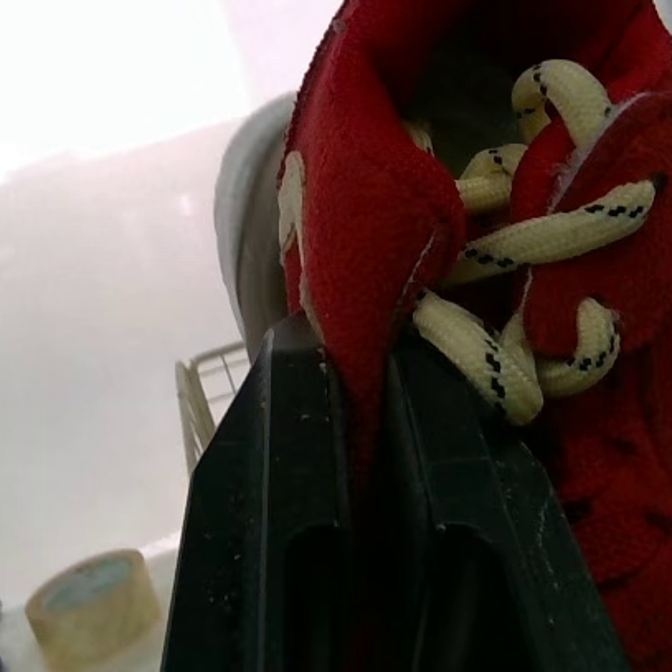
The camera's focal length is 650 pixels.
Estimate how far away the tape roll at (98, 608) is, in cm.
51.2
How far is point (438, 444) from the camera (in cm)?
6.5
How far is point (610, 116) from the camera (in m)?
0.080
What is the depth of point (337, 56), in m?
0.088
